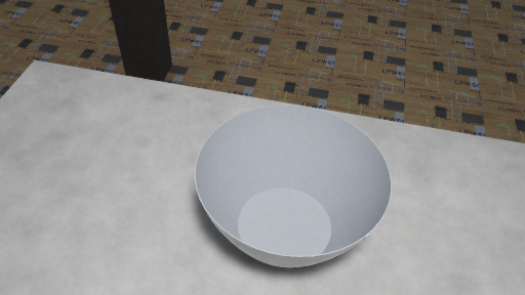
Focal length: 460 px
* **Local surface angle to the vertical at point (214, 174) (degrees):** 23 degrees
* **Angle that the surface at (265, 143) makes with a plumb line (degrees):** 24 degrees
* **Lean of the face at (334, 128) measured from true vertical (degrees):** 16 degrees
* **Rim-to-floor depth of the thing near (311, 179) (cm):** 9.7 cm
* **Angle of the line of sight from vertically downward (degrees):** 43 degrees
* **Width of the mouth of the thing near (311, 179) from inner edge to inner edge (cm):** 19.1 cm
